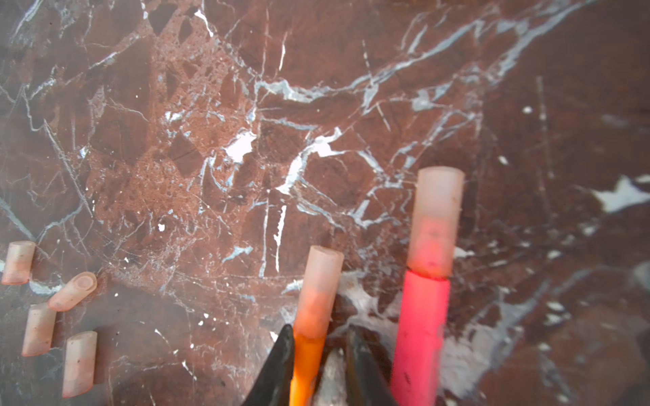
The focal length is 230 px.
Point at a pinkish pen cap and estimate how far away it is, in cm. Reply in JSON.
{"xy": [82, 284], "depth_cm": 17.2}
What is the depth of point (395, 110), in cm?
10.2
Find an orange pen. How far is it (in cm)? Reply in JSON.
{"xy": [319, 282], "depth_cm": 9.8}
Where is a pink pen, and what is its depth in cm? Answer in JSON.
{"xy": [438, 195], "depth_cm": 8.2}
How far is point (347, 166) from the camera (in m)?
0.11
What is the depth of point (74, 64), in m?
0.22
